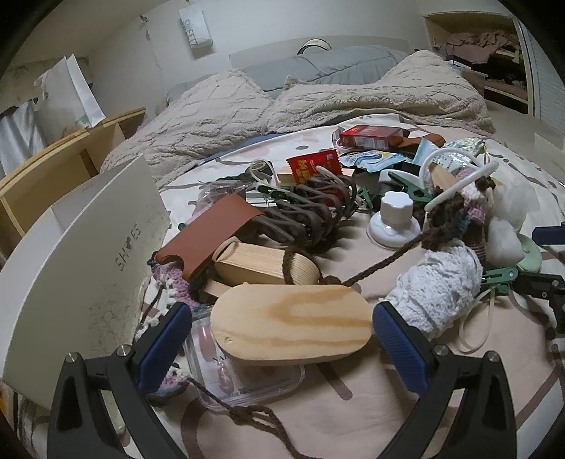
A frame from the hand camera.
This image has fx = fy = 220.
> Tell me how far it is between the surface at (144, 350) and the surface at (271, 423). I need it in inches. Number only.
3.3
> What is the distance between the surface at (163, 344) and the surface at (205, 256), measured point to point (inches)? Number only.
3.9
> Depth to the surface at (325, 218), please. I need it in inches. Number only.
6.7
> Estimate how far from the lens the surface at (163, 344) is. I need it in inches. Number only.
3.0
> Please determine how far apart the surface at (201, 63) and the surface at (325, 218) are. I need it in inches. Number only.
48.8
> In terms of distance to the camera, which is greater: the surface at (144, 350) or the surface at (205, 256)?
surface at (205, 256)
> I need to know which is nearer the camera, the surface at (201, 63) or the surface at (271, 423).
surface at (271, 423)
